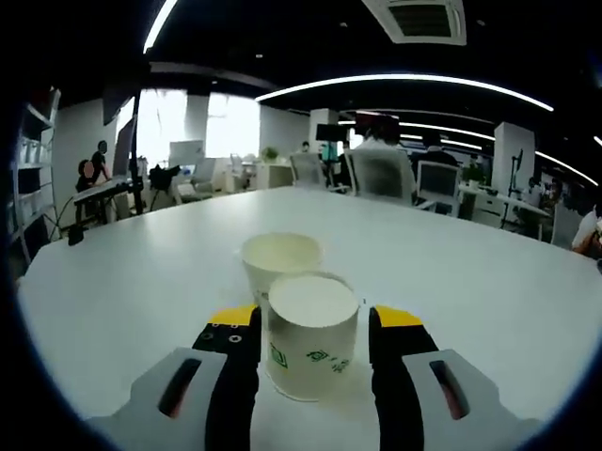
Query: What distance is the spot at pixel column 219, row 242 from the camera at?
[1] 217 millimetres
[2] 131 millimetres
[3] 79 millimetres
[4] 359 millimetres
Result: [4]
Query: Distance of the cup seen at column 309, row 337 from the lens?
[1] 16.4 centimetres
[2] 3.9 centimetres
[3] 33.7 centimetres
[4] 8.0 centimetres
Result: [4]
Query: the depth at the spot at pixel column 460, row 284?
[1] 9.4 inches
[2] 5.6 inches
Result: [1]
